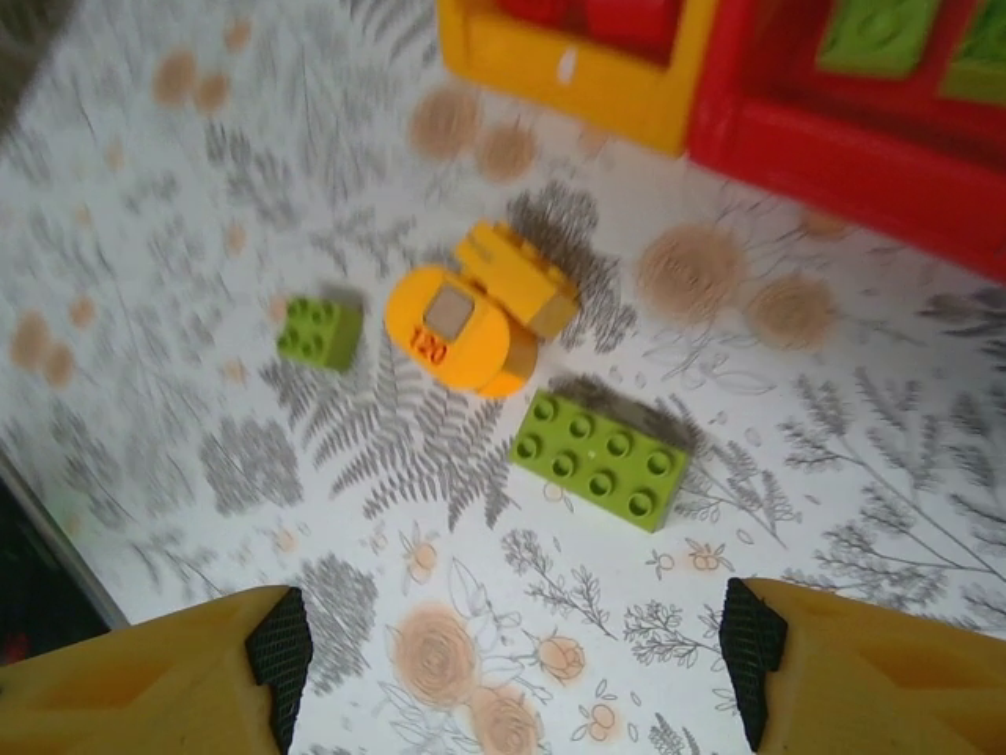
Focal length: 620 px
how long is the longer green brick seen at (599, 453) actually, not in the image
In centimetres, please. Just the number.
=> 6.4
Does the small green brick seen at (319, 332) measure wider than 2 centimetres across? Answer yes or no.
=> Yes.
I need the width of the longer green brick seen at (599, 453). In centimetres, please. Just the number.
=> 3.2
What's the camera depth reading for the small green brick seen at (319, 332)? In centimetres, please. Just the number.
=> 29.2
